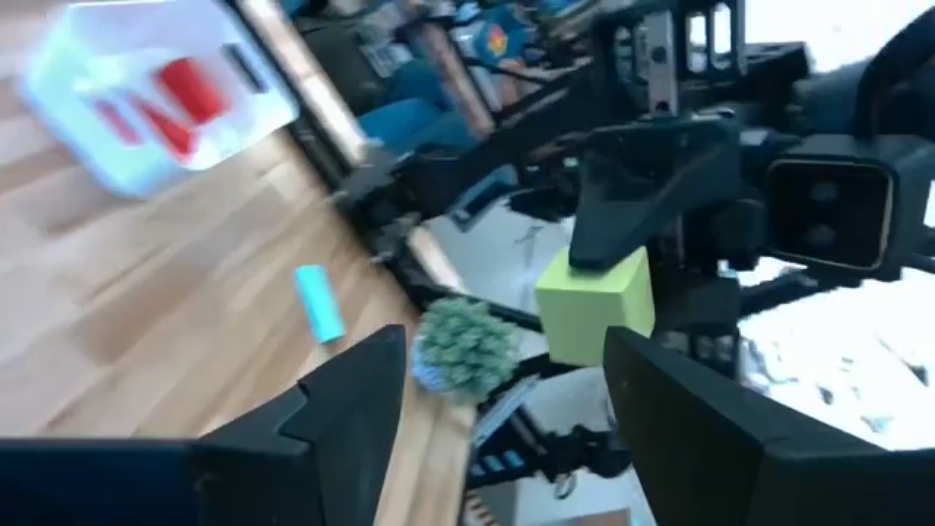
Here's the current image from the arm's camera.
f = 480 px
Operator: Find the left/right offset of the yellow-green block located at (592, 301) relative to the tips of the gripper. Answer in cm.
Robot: right: 2.6
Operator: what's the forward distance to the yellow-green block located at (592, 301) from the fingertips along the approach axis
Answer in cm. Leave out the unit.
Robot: 3.4
